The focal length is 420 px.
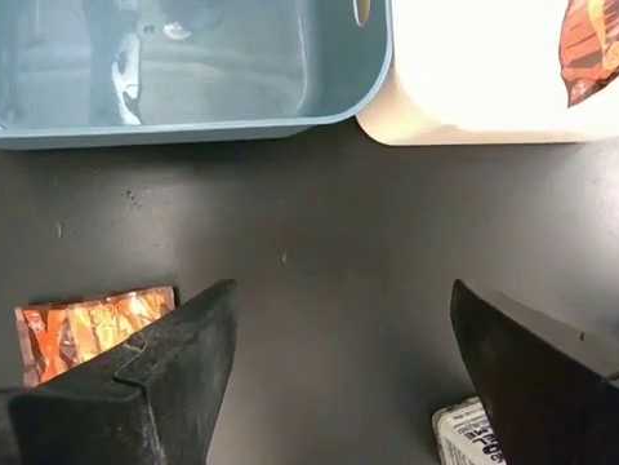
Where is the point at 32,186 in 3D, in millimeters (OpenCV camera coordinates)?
(-141, -23, 214)

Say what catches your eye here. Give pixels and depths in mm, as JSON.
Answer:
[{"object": "orange-red packet", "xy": [92, 328], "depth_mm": 200}]

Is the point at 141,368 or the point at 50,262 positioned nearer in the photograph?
the point at 141,368

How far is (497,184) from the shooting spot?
0.26 m

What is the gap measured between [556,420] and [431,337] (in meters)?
0.19

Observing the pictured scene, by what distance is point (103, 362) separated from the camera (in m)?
0.07

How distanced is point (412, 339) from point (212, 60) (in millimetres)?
197

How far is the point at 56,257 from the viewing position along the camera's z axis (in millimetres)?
215

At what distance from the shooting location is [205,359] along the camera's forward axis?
81mm

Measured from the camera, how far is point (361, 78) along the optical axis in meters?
0.18

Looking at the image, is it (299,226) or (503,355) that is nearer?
(503,355)

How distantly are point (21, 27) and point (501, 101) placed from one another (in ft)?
0.89

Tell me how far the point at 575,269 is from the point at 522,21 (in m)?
0.17

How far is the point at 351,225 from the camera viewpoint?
0.24 m

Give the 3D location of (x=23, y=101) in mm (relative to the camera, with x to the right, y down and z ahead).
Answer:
(-144, -66, 211)

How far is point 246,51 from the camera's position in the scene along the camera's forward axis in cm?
23.3

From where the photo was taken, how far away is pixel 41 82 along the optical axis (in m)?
0.21

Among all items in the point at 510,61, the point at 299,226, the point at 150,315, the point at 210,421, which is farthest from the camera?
the point at 510,61
